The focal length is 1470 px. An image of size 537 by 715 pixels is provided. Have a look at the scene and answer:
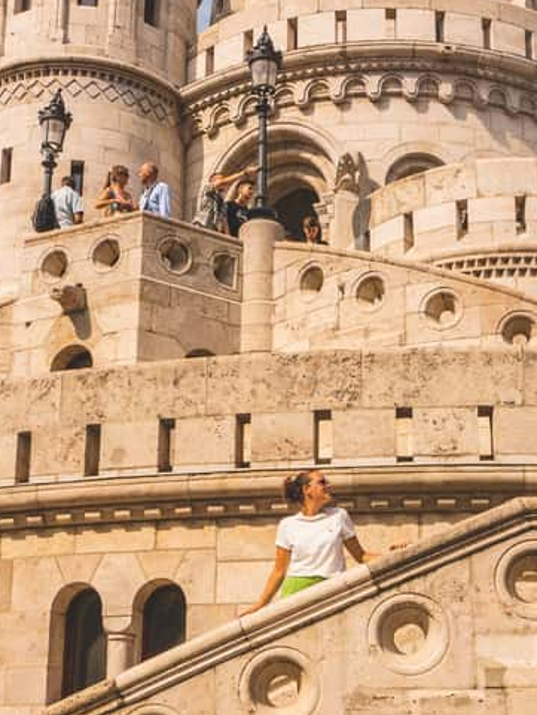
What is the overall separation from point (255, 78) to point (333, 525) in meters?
10.3

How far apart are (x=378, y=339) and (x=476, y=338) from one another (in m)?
1.26

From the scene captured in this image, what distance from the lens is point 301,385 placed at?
470 inches

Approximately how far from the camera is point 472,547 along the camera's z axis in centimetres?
827

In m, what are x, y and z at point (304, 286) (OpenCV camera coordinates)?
(0.43, -0.87, 17.91)

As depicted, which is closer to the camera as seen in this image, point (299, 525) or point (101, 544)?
point (299, 525)

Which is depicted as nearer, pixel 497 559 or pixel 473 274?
pixel 497 559

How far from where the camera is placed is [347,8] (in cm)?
2804

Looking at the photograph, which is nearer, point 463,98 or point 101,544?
point 101,544

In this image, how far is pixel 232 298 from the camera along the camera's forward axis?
17815 mm

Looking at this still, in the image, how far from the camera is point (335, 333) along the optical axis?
58.1ft

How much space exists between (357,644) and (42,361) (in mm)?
9506

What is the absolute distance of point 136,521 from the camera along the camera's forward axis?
12.0 meters

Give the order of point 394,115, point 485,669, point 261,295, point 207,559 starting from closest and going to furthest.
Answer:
point 485,669, point 207,559, point 261,295, point 394,115

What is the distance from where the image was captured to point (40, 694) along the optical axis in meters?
11.8

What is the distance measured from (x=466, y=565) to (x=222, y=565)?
383cm

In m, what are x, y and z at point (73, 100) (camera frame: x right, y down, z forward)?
(-3.72, -4.91, 28.23)

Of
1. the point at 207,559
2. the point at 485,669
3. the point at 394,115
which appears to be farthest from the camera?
the point at 394,115

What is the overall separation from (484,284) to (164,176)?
13.0 meters

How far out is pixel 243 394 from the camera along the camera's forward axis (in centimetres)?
1199

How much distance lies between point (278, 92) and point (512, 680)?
69.5ft

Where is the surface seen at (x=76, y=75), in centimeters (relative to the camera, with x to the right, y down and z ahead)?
(-367, -541, 2834)

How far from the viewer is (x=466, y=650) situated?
26.5 ft
